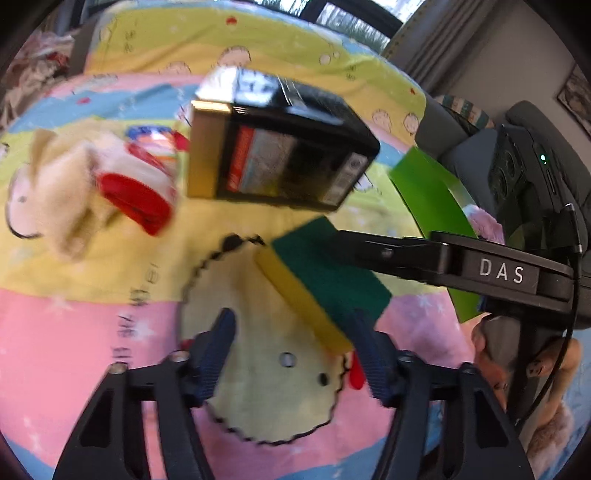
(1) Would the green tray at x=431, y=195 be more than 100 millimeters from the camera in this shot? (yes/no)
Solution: Yes.
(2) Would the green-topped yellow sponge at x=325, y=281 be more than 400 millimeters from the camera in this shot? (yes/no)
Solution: No.
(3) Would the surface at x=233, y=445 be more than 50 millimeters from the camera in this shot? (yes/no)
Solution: Yes.
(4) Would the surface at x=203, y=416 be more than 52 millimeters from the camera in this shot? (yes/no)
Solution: Yes.
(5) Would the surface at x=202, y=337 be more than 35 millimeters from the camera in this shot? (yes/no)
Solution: Yes.
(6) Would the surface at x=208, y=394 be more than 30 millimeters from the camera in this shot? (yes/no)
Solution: Yes.
